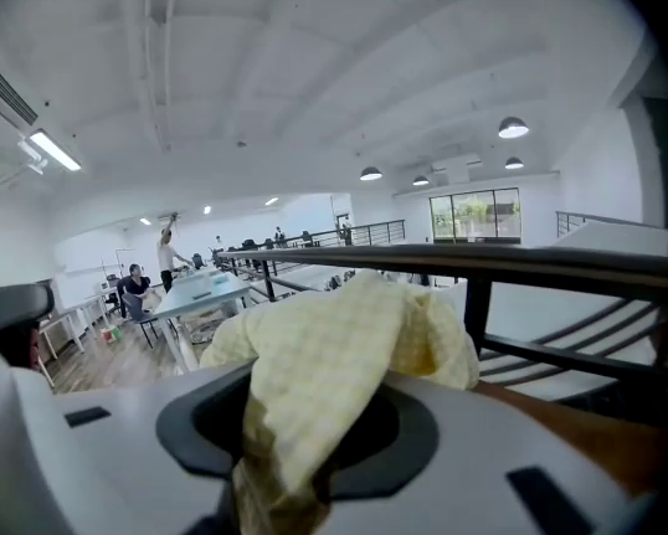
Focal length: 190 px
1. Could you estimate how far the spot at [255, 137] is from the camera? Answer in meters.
Estimated at 3.482 meters.
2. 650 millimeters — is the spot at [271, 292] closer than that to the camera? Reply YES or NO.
NO
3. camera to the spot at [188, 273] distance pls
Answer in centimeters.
Its depth is about 264.1 centimeters.
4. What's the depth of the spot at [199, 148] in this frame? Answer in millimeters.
The depth is 2852 millimeters.
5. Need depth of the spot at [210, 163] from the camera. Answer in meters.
Roughly 3.078 meters.
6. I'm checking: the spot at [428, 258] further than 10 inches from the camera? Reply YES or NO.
YES
